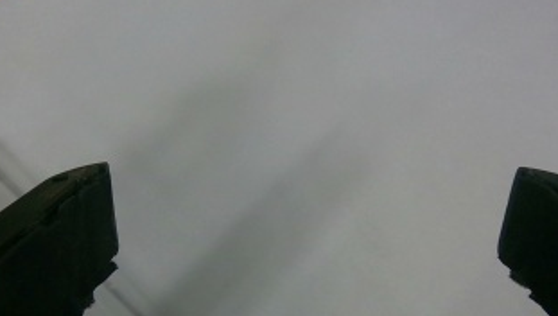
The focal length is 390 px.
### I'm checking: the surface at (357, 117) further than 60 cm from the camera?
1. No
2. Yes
1.

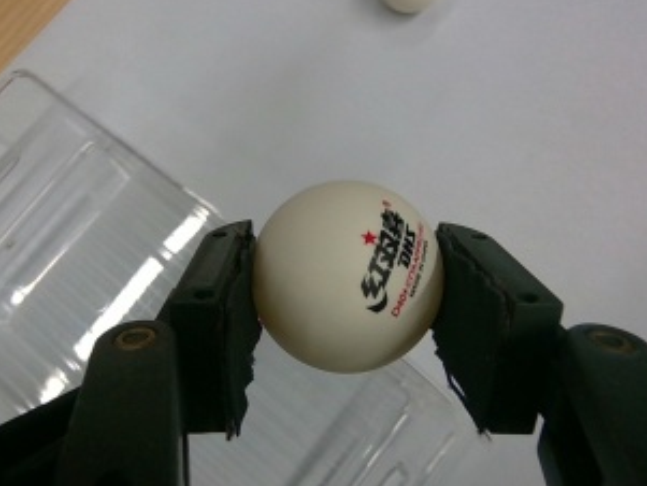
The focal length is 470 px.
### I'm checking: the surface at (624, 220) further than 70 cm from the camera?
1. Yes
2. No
2.

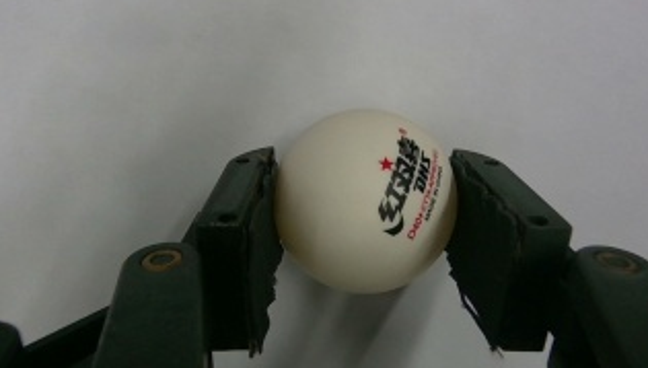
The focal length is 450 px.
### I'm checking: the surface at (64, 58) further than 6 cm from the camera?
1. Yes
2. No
1.

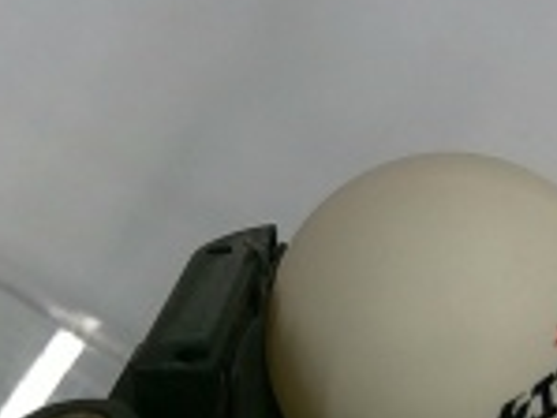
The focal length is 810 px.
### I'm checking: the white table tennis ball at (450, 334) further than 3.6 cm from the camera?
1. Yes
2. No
1.

